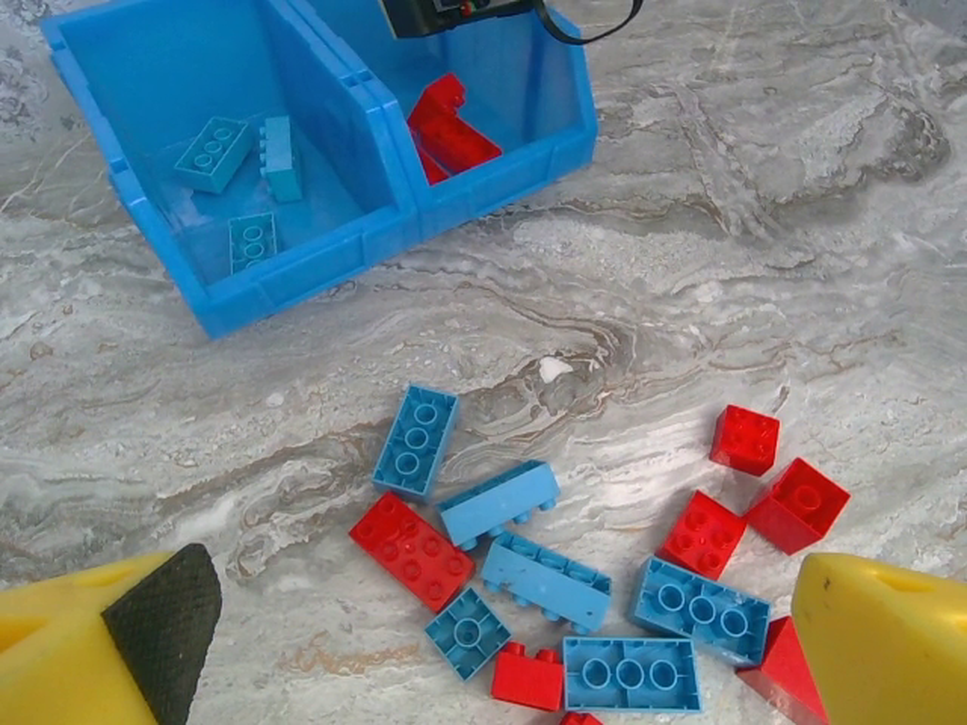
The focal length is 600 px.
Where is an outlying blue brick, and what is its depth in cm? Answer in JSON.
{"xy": [522, 490], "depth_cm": 31.4}
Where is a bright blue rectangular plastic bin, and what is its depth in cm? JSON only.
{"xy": [153, 68], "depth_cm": 44.0}
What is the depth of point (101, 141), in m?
0.334
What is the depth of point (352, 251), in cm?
38.4
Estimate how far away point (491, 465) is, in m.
0.356
